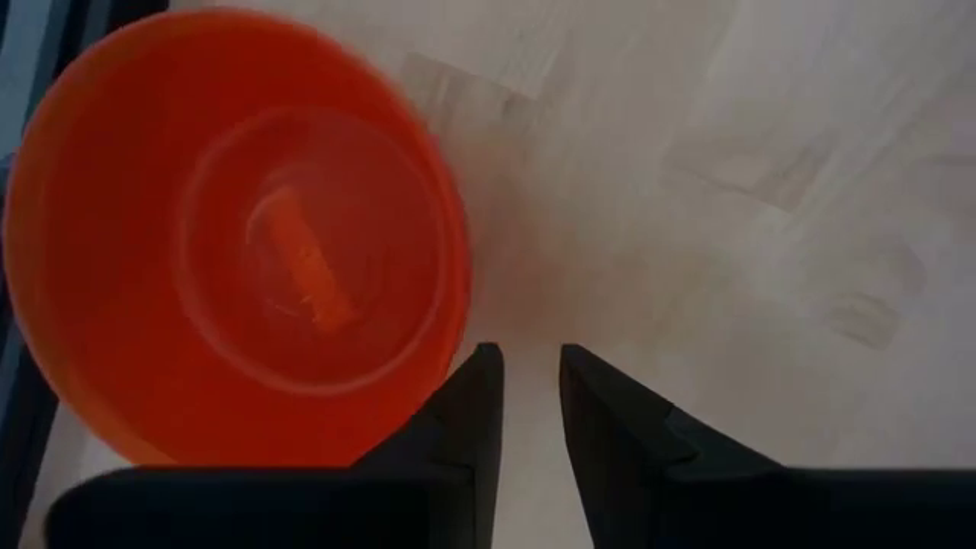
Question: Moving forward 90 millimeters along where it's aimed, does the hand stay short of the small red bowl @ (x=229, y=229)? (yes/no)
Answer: No.

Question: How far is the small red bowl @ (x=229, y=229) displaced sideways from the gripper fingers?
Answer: Left: 98 millimeters.

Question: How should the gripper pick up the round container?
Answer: Gently pinch it by the rim.

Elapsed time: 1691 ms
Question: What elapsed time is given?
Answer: The elapsed time is 1691 ms.

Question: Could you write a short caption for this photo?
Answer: A robot gripper hovers beside a bright orange-red bowl on a light wood surface.

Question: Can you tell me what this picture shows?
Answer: A round orange-red bowl with a small orange piece inside sits on a pale wooden surface, with a dark gripper's two fingers in the foreground.

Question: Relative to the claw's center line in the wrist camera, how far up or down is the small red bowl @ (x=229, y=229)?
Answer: Up: 15 millimeters.

